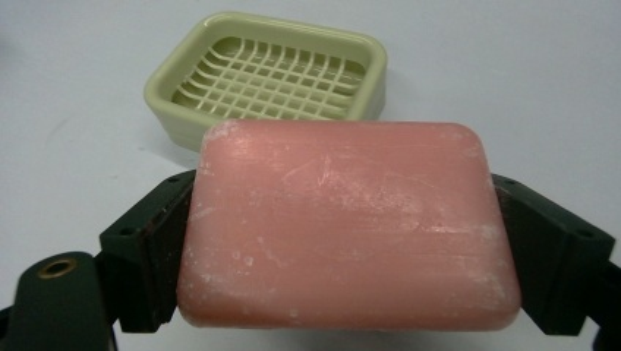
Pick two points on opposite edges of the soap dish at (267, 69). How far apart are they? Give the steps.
Real size ≈ 13.0 cm
Edges: (144, 93), (384, 50)
Apparent size = √((384 − 144)² + (93 − 50)²) = 244 px
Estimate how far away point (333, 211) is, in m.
0.071
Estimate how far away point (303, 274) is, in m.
0.065
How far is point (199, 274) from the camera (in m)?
0.066
